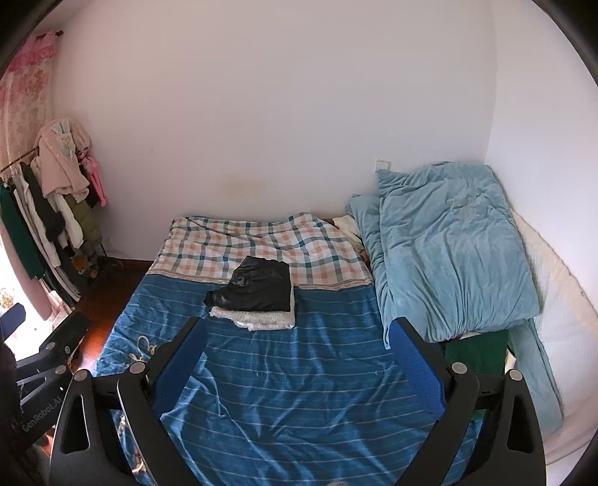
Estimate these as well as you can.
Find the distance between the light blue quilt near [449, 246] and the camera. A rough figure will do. Approximately 0.81 meters
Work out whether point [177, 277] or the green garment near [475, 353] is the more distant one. Point [177, 277]
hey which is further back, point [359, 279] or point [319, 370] Point [359, 279]
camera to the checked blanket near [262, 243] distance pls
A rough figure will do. Approximately 1.24 meters
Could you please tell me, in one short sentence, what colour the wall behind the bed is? The wall behind the bed is white.
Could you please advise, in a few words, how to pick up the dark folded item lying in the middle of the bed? Grip it gently, keeping it folded.
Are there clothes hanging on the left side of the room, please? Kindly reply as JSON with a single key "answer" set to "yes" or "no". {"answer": "yes"}
